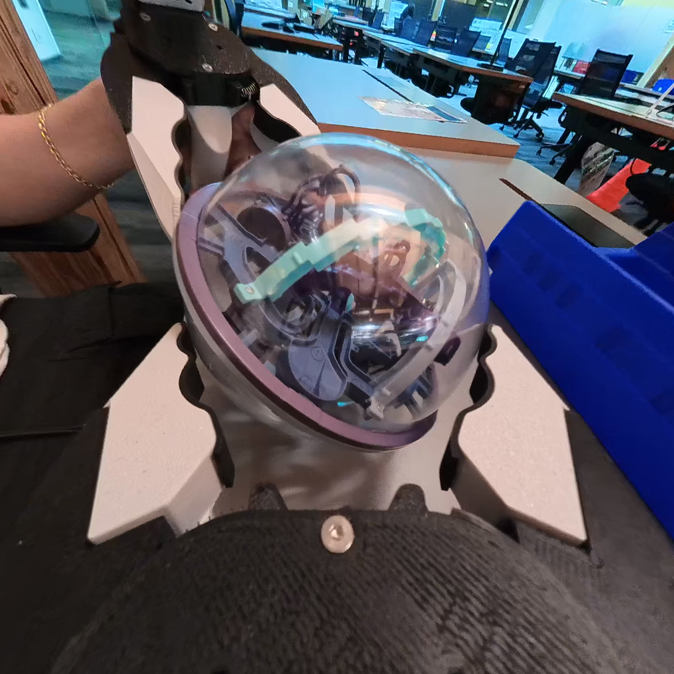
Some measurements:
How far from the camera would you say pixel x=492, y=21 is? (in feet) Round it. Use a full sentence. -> The distance between the camera and pixel x=492, y=21 comes out to 15 feet.
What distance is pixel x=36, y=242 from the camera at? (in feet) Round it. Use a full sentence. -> Pixel x=36, y=242 lies at roughly 1 foot from the camera.
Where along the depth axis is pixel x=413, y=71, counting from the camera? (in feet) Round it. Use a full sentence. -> Relative to the camera, pixel x=413, y=71 sits at a depth of 12 feet.
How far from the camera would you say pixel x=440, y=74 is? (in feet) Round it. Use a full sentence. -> Looking through the camera, pixel x=440, y=74 is about 9 feet away.
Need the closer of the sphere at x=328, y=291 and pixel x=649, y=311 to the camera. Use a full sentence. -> In the depth comparison of the sphere at x=328, y=291 and pixel x=649, y=311, the closer one is the sphere at x=328, y=291.
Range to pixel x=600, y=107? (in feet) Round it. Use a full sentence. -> Relative to the camera, pixel x=600, y=107 sits at a depth of 5 feet.
